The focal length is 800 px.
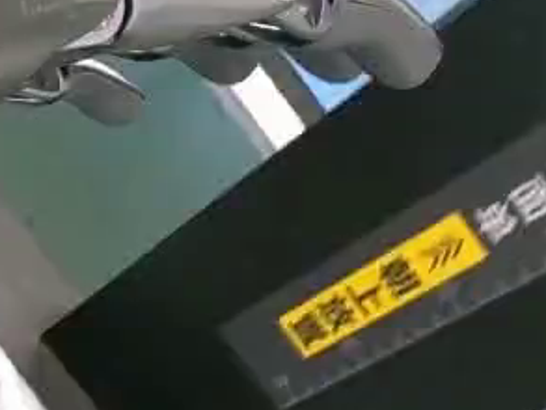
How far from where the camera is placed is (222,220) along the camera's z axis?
0.35 m

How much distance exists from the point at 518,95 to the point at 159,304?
0.19 meters

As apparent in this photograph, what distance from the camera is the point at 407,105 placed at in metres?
0.31

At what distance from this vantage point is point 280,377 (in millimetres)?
365

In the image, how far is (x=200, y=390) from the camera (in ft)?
1.26

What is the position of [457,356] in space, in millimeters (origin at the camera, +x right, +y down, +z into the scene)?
(76, 63, 329)

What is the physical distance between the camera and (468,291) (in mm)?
320

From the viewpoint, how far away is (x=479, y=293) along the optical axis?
1.043 feet

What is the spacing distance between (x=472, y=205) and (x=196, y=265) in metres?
0.13

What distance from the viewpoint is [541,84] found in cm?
28.8

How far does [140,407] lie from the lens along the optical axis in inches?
15.83

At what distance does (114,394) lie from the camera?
40.7 centimetres

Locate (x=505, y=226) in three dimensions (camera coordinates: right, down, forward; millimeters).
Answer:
(88, 9, 307)

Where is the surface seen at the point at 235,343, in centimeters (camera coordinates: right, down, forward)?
(-1.8, 6.5, 36.8)
